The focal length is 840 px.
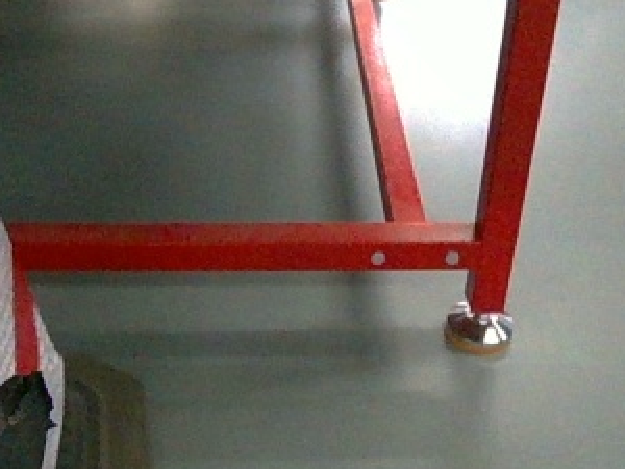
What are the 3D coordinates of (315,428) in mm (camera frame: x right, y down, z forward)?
(2, 200, 872)

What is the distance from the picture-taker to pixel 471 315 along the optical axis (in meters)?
0.975

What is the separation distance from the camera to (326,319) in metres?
1.022

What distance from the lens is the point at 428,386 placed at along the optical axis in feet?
3.037

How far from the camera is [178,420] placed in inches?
34.61

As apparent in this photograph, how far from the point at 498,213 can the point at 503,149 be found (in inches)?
3.17

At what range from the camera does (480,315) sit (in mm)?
970

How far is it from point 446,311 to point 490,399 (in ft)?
0.499

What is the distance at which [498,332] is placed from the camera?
969mm

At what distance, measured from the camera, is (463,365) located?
3.134 feet

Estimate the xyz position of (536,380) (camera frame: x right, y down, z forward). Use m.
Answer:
(0.247, 0.162, 0.937)

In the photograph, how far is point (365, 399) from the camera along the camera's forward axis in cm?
90.9

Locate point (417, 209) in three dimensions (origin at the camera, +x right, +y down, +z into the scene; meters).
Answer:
(0.120, -0.029, 0.969)

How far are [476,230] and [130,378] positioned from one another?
40.5 centimetres

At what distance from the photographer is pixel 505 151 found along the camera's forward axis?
0.835 m

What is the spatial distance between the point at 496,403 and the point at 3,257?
530mm

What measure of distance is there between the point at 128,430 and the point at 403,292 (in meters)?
0.397
